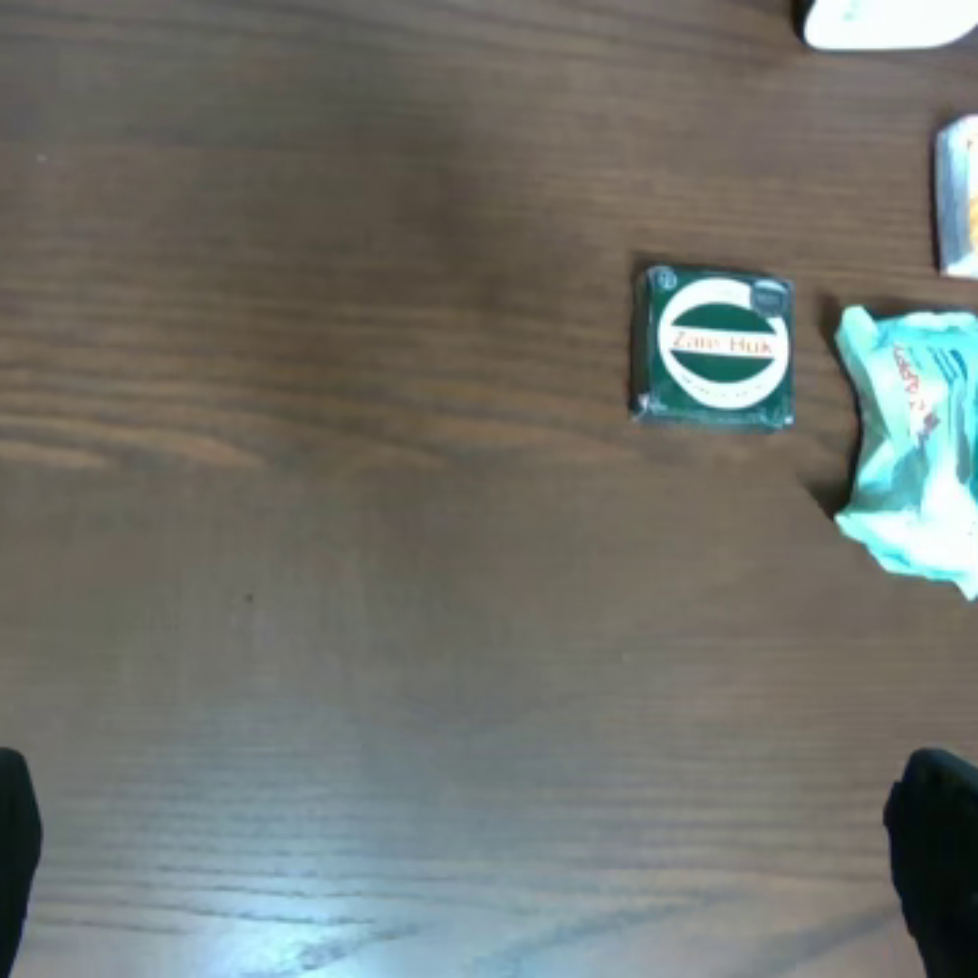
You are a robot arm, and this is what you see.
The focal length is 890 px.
Prompt: Measure the width of the dark green ointment box from the image. (in cm)
Response: 6.5

Prompt: please estimate depth for the dark green ointment box
(in cm)
Response: 36.5

